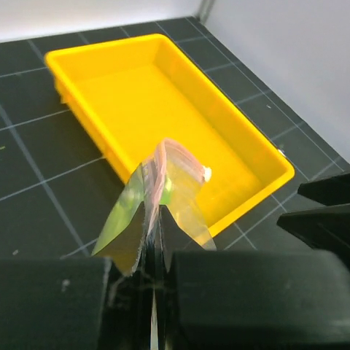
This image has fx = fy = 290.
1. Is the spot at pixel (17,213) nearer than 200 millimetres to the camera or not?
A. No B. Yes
A. No
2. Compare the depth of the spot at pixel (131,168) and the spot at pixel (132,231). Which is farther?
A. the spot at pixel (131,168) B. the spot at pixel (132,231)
A. the spot at pixel (131,168)
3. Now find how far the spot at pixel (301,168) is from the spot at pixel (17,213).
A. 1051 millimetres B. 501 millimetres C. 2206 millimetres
B. 501 millimetres
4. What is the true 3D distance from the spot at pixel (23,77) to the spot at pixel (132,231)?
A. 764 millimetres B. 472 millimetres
B. 472 millimetres
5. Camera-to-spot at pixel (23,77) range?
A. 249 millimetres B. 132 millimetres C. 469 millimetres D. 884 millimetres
C. 469 millimetres
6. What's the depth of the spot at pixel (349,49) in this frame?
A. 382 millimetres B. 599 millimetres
B. 599 millimetres
